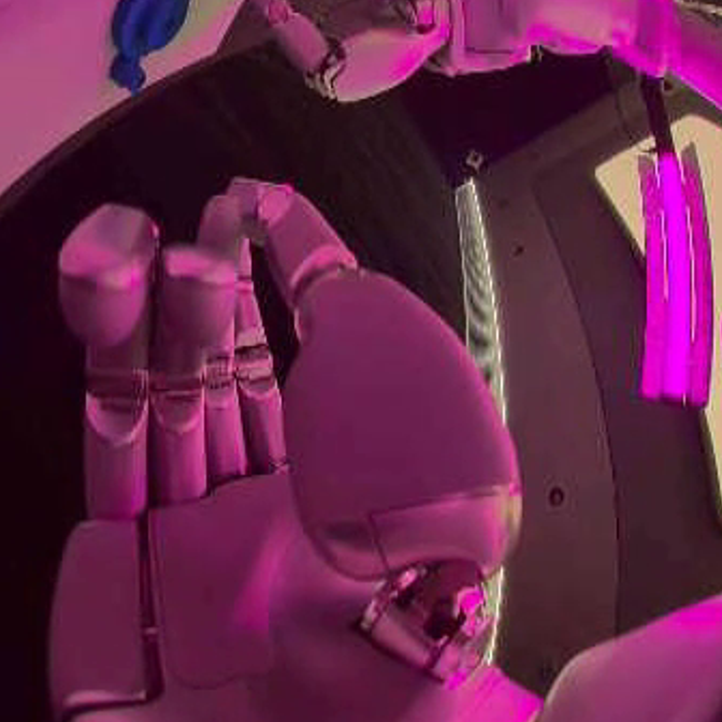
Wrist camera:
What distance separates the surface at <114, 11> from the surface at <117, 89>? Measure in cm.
6.8
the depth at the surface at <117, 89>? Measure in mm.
115
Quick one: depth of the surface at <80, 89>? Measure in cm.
8.2
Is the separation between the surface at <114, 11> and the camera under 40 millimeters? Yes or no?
No.
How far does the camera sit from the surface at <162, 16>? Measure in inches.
3.4
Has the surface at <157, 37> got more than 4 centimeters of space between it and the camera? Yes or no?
Yes.
